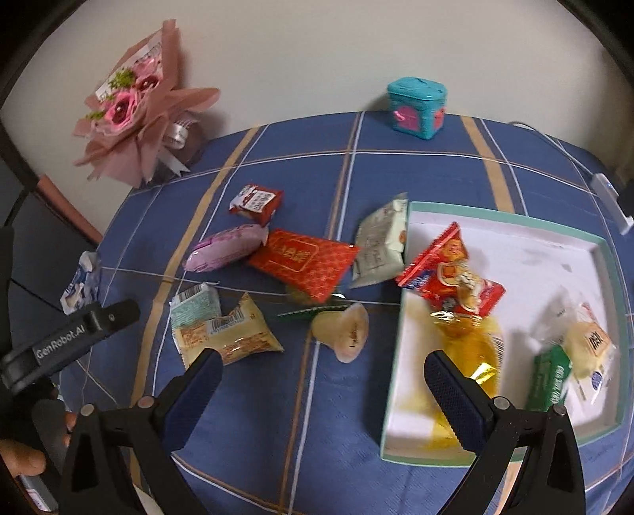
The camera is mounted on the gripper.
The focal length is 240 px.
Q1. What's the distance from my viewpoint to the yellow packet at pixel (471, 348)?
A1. 143 mm

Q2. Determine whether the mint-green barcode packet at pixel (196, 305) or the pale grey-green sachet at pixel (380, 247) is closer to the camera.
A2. The pale grey-green sachet

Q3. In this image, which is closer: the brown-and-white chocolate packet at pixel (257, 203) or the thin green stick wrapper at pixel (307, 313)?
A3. The thin green stick wrapper

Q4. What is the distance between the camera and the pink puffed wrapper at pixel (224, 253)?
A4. 251 mm

